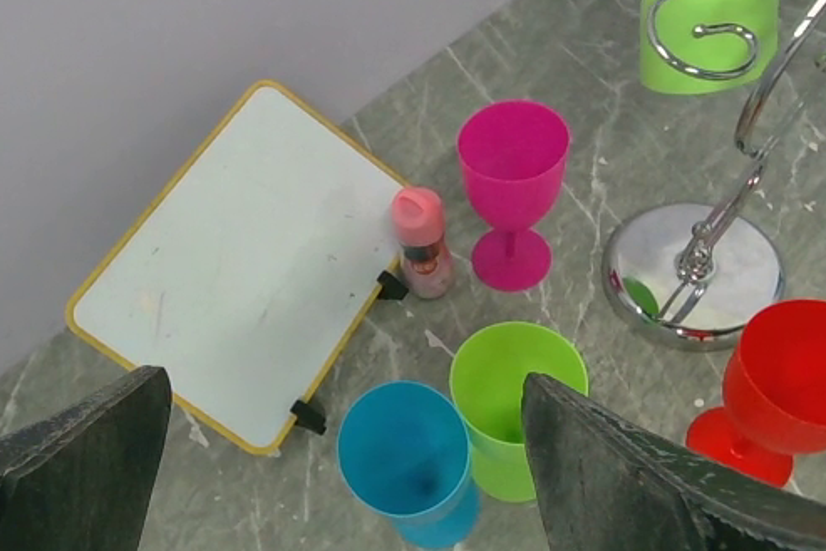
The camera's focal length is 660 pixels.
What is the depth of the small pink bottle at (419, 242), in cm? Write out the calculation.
Actual span ≈ 3.3 cm
Edge pixels: (402, 246), (442, 239)
Apparent span = √((442 - 402)² + (246 - 239)²) = 41 px
Distance = focal length · actual span / apparent span = 660 · 3.3 / 41 = 53.1 cm
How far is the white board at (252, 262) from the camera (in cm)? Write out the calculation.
Actual span ≈ 20.8 cm
Edge pixels: (159, 195), (349, 333)
Apparent span = √((349 - 159)² + (333 - 195)²) = 235 px
Distance = focal length · actual span / apparent span = 660 · 20.8 / 235 = 58.4 cm
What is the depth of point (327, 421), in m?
0.593
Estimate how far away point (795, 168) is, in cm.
62.1
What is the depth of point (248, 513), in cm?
56.7
